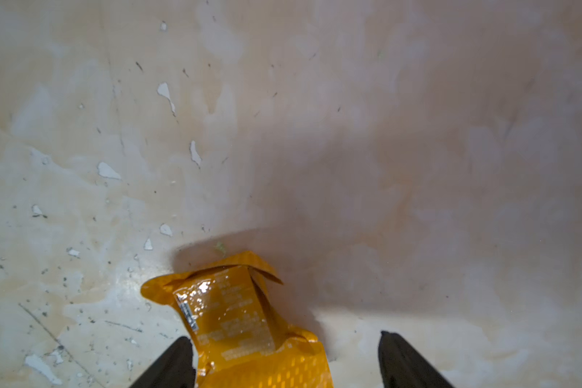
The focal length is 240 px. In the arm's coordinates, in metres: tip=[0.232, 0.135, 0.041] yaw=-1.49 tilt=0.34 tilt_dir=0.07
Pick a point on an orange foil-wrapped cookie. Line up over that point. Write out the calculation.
Orange foil-wrapped cookie: at (263, 369)
Spot straight below the gripper: (288, 303)
Offset right in the picture ≈ -0.012 m
Offset up in the picture ≈ -0.023 m
Picture right, in the arm's axes = (cos(yaw), sin(yaw)) = (cos(-1.49), sin(-1.49)) = (0.081, -0.997)
Picture up, in the arm's axes = (-sin(yaw), cos(yaw)) = (0.997, 0.081)
Move = offset right × picture right + offset up × picture up = -0.012 × (0.081, -0.997) + (-0.023) × (0.997, 0.081) = (-0.024, 0.010) m
Goal = tip + move = (0.232, 0.135) + (-0.024, 0.010) = (0.208, 0.145) m
Distance to move = √((-0.024)² + 0.010²) = 0.026 m
Lined up already (within 0.02 m)? 0.026 ≥ 0.02, so no
